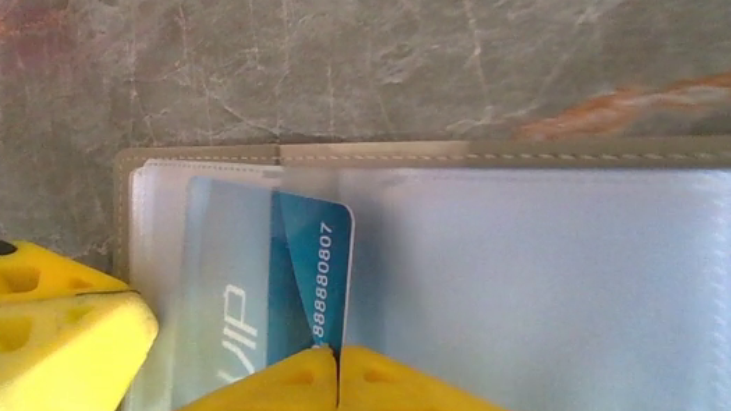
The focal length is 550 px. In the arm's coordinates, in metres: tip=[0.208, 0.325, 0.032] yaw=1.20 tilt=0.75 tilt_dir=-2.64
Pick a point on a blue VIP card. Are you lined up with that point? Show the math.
Blue VIP card: pixel (266, 272)
Going straight down, the gripper lands at: (378, 357)
Offset right in the picture ≈ -0.021 m
Offset up in the picture ≈ 0.014 m
Picture right, in the arm's axes = (cos(yaw), sin(yaw)) = (cos(1.20), sin(1.20)) = (0.362, 0.932)
Picture up, in the arm's axes = (-sin(yaw), cos(yaw)) = (-0.932, 0.362)
Move = offset right × picture right + offset up × picture up = -0.021 × (0.362, 0.932) + 0.014 × (-0.932, 0.362) = (-0.021, -0.015) m
Goal = tip + move = (0.208, 0.325) + (-0.021, -0.015) = (0.187, 0.310) m
Distance to move = √((-0.021)² + (-0.015)²) = 0.026 m
Lined up (within 0.02 m)? 0.026 ≥ 0.02, so no
